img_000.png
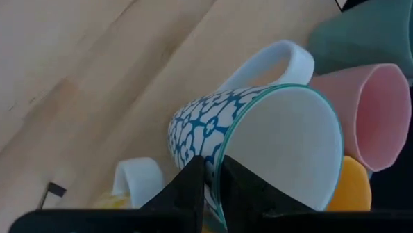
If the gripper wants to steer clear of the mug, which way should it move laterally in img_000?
Left.

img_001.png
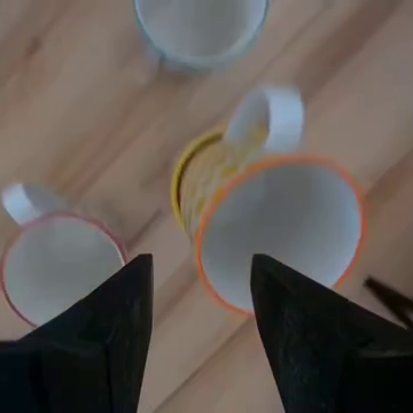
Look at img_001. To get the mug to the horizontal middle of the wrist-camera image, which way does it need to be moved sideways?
Right.

